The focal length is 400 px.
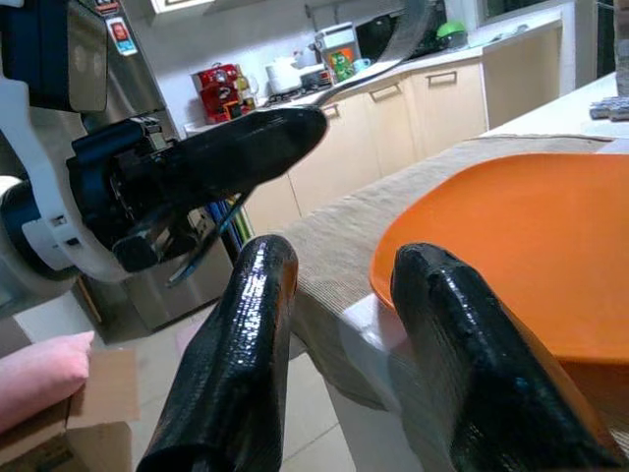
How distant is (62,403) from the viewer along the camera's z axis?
87.1 cm

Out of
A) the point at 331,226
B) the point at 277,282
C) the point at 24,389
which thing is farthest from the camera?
the point at 24,389

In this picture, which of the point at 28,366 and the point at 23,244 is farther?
the point at 28,366

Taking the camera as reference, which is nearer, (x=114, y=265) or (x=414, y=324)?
(x=414, y=324)

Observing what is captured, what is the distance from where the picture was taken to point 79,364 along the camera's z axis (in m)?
0.885

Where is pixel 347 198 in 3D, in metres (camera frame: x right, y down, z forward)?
(0.040, -0.037, 0.444)

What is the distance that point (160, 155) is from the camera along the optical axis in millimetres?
159

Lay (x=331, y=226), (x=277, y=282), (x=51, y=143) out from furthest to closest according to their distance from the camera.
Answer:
(x=331, y=226) > (x=51, y=143) > (x=277, y=282)

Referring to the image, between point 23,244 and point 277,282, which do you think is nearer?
point 277,282

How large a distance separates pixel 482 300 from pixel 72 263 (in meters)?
0.166

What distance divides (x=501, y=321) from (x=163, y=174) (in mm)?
135

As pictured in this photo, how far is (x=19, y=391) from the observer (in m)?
0.845

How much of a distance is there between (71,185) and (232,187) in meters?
0.063

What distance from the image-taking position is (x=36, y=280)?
0.554 feet

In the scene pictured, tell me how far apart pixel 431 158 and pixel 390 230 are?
228mm

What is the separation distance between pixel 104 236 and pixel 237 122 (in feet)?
0.236

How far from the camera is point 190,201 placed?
0.166 m

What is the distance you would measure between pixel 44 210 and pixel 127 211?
0.029m

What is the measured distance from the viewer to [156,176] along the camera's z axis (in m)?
0.159

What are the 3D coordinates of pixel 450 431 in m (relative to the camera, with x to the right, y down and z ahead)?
(0.024, 0.034, 0.067)

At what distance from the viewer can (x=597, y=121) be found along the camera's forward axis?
46.7 cm

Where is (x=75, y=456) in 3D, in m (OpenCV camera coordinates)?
(-0.494, 0.471, 0.837)

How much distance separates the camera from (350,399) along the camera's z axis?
11.69 inches
